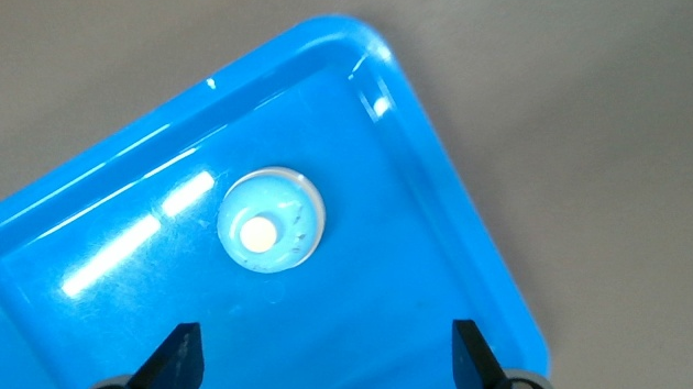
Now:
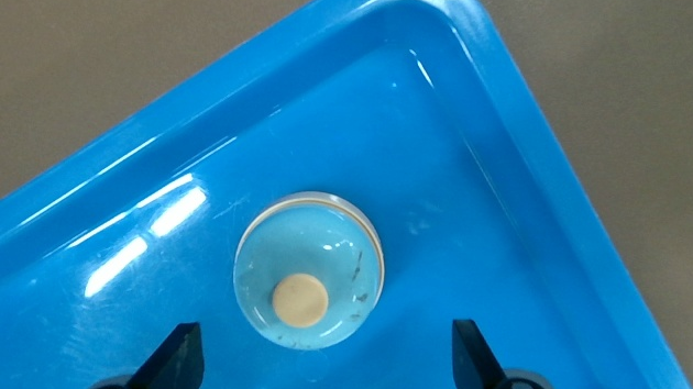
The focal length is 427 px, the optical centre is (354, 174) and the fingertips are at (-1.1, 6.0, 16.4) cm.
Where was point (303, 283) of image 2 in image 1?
[261, 224]
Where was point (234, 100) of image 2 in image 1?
[223, 101]
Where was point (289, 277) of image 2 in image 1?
[252, 220]
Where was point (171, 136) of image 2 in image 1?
[179, 124]
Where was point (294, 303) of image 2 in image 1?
[254, 237]
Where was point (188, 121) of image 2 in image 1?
[194, 113]
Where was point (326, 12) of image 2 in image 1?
[288, 43]
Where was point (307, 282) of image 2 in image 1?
[263, 224]
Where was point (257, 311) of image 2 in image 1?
[231, 243]
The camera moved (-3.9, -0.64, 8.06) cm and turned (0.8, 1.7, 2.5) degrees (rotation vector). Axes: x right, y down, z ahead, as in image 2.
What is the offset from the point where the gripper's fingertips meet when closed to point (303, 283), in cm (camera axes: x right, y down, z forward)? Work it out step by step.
In image 1: (261, 224)
Lens distortion: small
Without the rotation = (261, 224) rotated by (-0.8, -1.7, -2.5) degrees = (250, 235)
Parallax in x = 250 - 303 = -53 px
Pixels from centre = 250 - 354 = -104 px
Depth = (focal length × move right - pixels from centre × move ahead) / parallax = (427 × (-3.9) - (-104) × 8.06) / (-53) = (-1665.3 - (-838.24)) / (-53) = -827.06 / (-53) = 15.6 cm
Right of the camera = (x - centre x) × depth / focal length = (303 - 354) × 15.6 / 427 = -1.9 cm
Down from the camera = (y - centre y) × depth / focal length = (283 - 174) × 15.6 / 427 = 4.0 cm
From the fingertips = (right, down, depth) - fingertips = (-1.9, 4.0, 15.6) - (-1.1, 6.0, 16.4) = (-0.8, -2.0, -0.8) cm
If I closed now, would that point be between the fingertips? no
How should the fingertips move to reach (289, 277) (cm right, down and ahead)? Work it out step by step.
In image 1: (252, 220)
Lens distortion: small
Without the rotation = (252, 220) rotated by (-0.8, -1.7, -2.5) degrees = (241, 231)
Parallax in x = 241 - 289 = -48 px
Pixels from centre = 241 - 354 = -113 px
Depth = (focal length × move right - pixels from centre × move ahead) / parallax = (427 × (-3.9) - (-113) × 8.06) / (-48) = (-1665.3 - (-910.78)) / (-48) = -754.52 / (-48) = 15.7 cm
Right of the camera = (x - centre x) × depth / focal length = (289 - 354) × 15.7 / 427 = -2.4 cm
Down from the camera = (y - centre y) × depth / focal length = (277 - 174) × 15.7 / 427 = 3.8 cm
From the fingertips = (right, down, depth) - fingertips = (-2.4, 3.8, 15.7) - (-1.1, 6.0, 16.4) = (-1.3, -2.2, -0.7) cm
If I closed now, would that point be between the fingertips? no
